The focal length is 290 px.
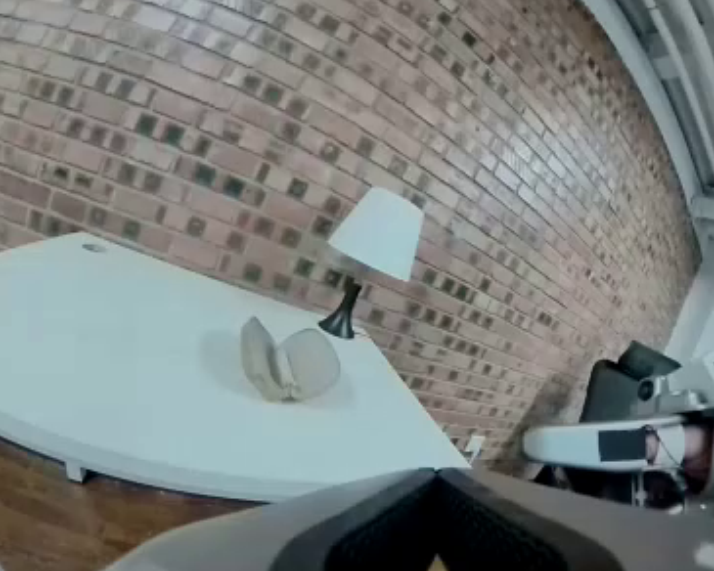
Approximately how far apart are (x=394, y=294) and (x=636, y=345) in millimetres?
1114

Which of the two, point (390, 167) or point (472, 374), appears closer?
point (390, 167)

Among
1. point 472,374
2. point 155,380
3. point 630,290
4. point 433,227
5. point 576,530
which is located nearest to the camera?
point 576,530

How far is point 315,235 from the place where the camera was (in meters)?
0.781

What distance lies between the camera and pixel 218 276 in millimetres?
741

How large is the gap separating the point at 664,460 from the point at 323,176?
2.631ft

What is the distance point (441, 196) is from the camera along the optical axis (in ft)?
2.756

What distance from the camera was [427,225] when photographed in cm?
84.9

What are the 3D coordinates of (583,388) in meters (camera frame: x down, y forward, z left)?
(0.591, 1.322, -1.298)

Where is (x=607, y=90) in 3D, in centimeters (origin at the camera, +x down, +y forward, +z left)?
(-91.7, 89.9, -104.5)

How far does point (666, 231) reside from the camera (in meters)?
1.248

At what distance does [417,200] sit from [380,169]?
5.45 inches

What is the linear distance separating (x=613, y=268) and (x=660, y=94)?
1117 millimetres

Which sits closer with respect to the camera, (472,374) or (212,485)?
(212,485)

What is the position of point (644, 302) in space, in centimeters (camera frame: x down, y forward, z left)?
(6.7, 132.9, -180.6)

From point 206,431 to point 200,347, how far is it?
179 millimetres

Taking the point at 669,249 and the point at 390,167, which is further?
the point at 669,249

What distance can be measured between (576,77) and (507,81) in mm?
398

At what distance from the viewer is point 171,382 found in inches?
12.42

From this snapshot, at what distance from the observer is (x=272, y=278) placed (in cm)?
77.8

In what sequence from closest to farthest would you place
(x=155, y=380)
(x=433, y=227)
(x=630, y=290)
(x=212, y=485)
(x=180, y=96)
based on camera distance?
(x=212, y=485) < (x=155, y=380) < (x=180, y=96) < (x=433, y=227) < (x=630, y=290)

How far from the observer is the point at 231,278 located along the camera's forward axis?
75.2 cm

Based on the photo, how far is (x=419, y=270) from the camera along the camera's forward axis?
0.879 m
